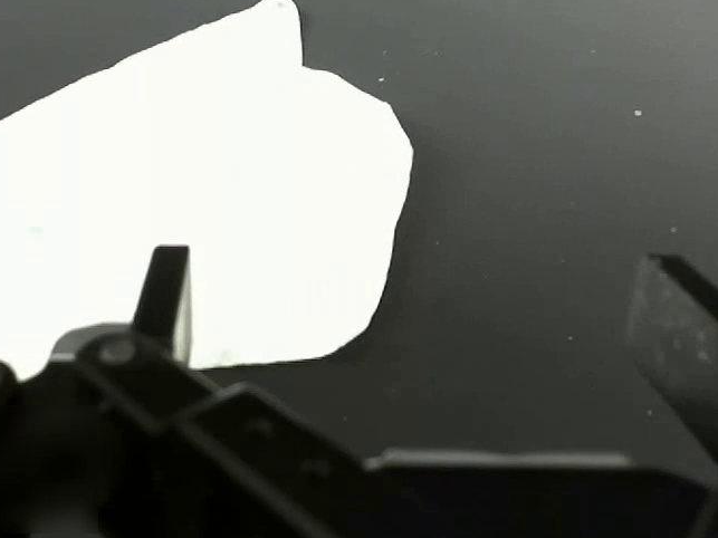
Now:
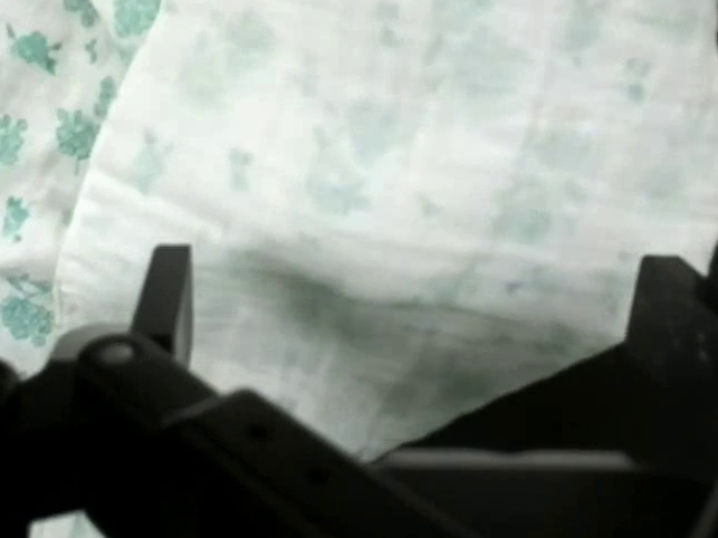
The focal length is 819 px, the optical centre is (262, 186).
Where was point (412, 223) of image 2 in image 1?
[237, 264]
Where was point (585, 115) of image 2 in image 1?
[324, 248]
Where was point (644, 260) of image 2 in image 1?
on the gripper
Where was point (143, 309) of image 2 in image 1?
on the gripper
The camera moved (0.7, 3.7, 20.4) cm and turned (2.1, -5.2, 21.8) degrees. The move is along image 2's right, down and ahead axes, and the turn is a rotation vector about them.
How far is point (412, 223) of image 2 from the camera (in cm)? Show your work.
Match in image 1: (237, 264)
Lens distortion: small
With the camera's turn undone = (237, 264) rotated by (-2.1, 5.2, -21.8) degrees = (346, 284)
Disparity in x = 346 - 412 = -66 px
Pixels from centre = 346 - 262 = 84 px
Depth = (focal length * move right - pixels from centre * move ahead) / disparity = (819 * 0.7 - 84 * 20.4) / (-66) = (573.3 - 1713.6) / (-66) = -1140.3 / (-66) = 17.3 cm
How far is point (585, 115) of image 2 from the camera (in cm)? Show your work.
Match in image 1: (324, 248)
Lens distortion: small
With the camera's turn undone = (324, 248) rotated by (-2.1, 5.2, -21.8) degrees = (423, 236)
Disparity in x = 423 - 585 = -162 px
Pixels from centre = 423 - 262 = 161 px
Depth = (focal length * move right - pixels from centre * move ahead) / disparity = (819 * 0.7 - 161 * 20.4) / (-162) = (573.3 - 3284.4) / (-162) = -2711.1 / (-162) = 16.7 cm
